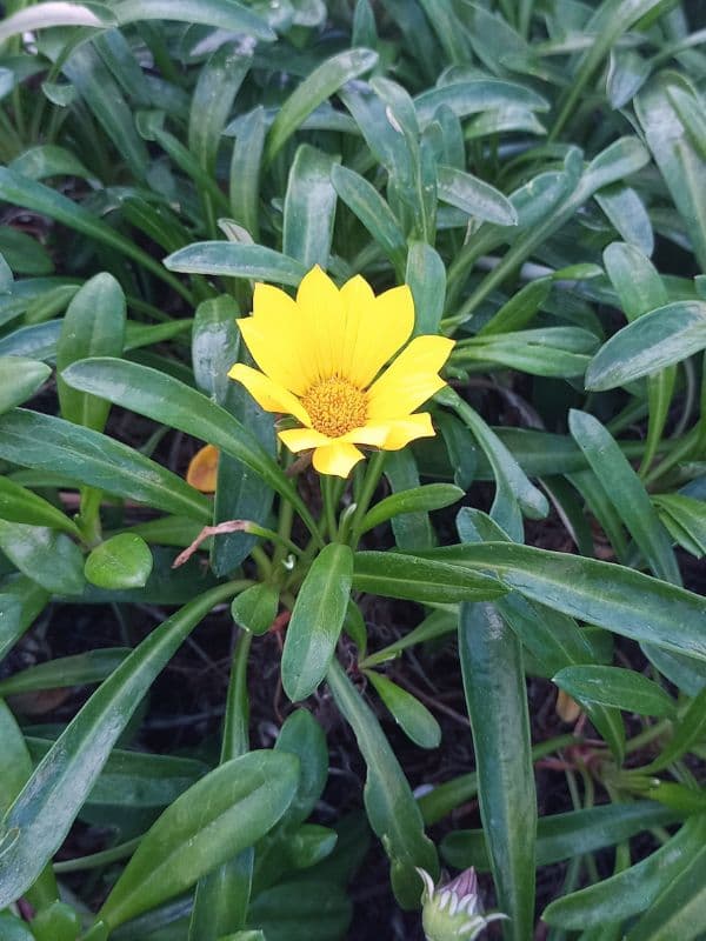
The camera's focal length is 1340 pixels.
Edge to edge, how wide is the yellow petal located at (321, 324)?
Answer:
1.3 cm
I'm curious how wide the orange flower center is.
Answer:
2.1 cm
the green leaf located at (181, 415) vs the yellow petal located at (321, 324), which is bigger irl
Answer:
the green leaf
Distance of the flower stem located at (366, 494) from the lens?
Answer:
41.0 cm
